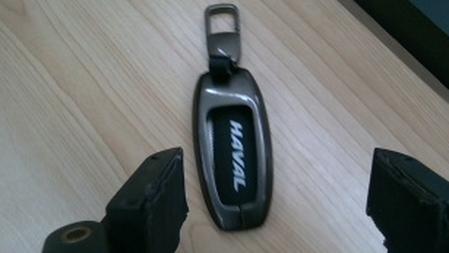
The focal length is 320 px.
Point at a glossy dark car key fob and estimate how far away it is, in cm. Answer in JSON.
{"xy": [231, 127], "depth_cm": 16.9}
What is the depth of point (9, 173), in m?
0.179
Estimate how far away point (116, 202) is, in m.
0.068
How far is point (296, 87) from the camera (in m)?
0.192
